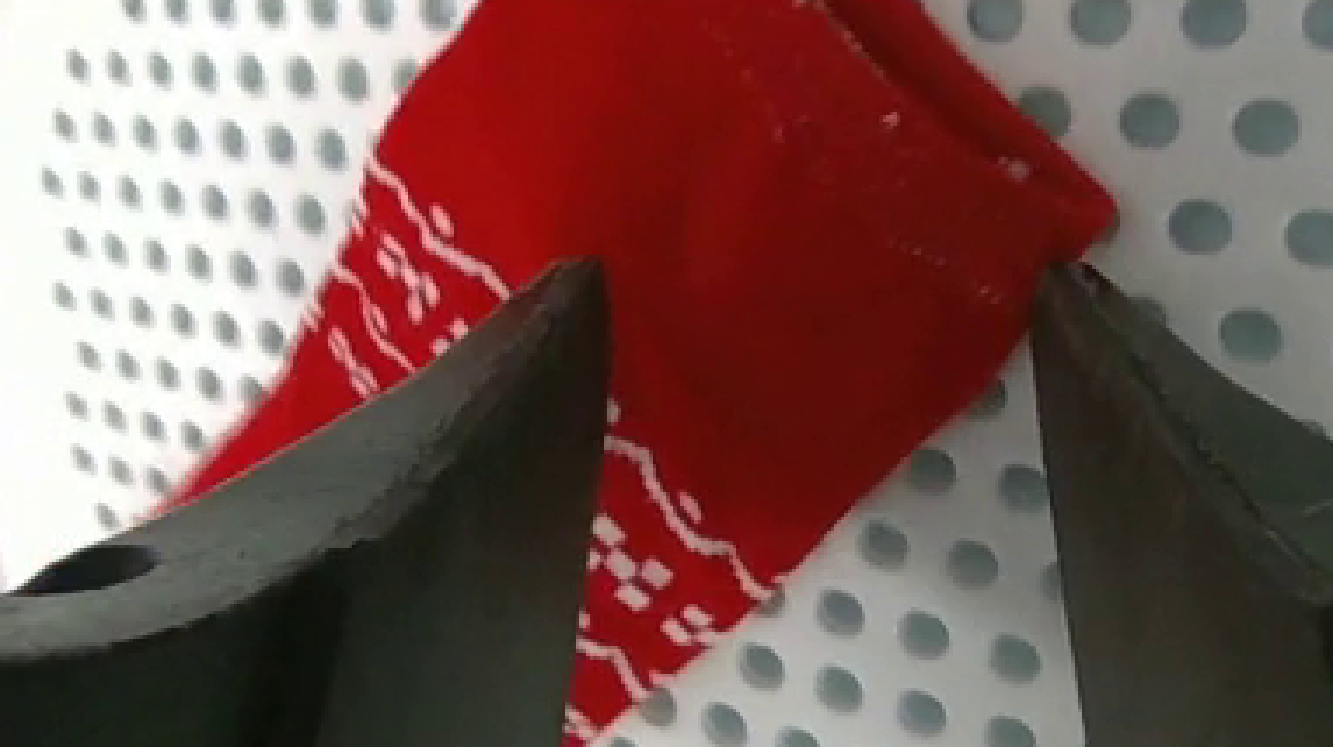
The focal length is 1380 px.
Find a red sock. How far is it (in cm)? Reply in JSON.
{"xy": [696, 92], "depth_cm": 15.7}
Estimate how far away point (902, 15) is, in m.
0.151
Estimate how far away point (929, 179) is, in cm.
15.1
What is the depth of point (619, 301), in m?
0.167
